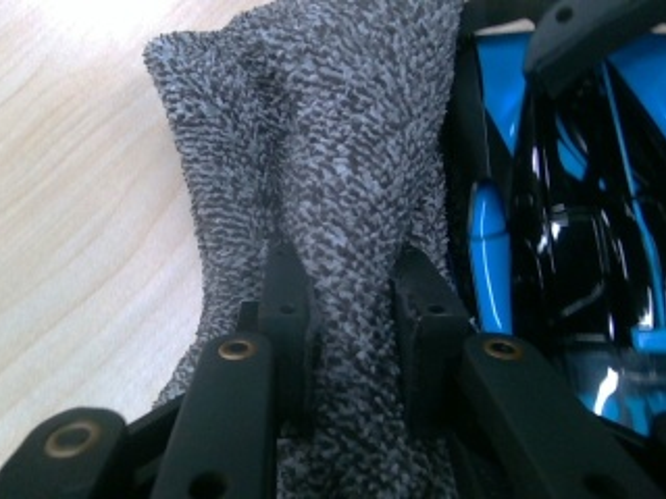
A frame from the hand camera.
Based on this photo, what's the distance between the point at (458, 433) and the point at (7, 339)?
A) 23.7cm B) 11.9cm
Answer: B)
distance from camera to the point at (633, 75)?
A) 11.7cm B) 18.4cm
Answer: A)
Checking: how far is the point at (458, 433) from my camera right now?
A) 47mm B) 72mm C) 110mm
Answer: B)
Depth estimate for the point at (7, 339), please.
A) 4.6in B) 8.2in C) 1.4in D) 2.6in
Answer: A)
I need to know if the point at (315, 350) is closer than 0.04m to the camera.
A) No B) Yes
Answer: A)
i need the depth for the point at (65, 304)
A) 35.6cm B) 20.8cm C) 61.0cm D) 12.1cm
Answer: D)
